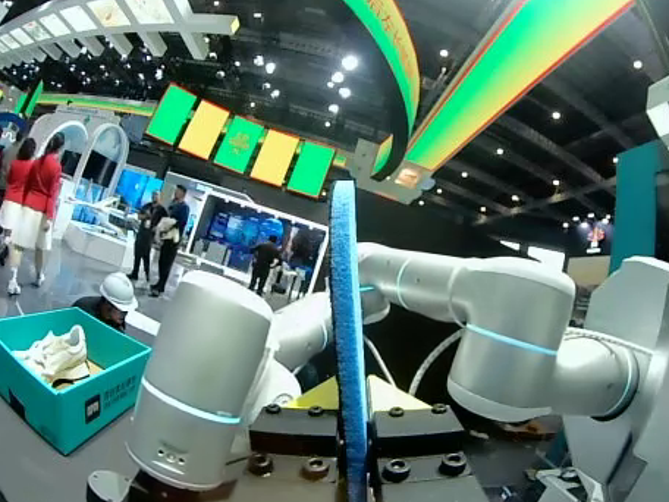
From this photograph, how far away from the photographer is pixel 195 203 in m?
6.373

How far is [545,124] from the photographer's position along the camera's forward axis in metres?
4.650

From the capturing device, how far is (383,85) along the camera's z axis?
15.433ft

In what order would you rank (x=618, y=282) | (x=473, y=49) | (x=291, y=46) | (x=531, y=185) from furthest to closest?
(x=531, y=185) → (x=291, y=46) → (x=473, y=49) → (x=618, y=282)

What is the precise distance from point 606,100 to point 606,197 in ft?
9.939

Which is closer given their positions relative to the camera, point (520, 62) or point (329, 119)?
point (520, 62)

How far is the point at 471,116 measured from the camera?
14.913 ft

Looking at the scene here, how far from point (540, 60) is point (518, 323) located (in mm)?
4353

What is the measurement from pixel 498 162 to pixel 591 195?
2577 millimetres

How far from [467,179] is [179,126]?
7140mm

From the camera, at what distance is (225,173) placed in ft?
22.222

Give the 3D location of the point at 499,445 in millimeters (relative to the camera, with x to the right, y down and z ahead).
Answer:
(1575, 1922, 2297)

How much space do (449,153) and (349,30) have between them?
328.7cm

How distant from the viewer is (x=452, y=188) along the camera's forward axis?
7.216 m

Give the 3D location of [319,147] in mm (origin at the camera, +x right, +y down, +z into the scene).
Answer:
(-397, -2431, 7055)

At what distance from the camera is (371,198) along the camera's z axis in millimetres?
2278

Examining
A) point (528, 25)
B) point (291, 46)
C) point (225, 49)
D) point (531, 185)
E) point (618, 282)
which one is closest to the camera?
point (618, 282)

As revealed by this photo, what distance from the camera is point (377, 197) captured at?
2.282 m

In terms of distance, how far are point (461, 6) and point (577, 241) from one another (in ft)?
20.574

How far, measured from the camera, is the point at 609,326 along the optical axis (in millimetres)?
346

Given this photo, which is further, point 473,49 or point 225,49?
point 225,49

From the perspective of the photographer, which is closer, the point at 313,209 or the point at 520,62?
the point at 520,62

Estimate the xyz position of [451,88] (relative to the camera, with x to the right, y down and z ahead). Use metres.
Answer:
(1.800, -2.646, 4.269)
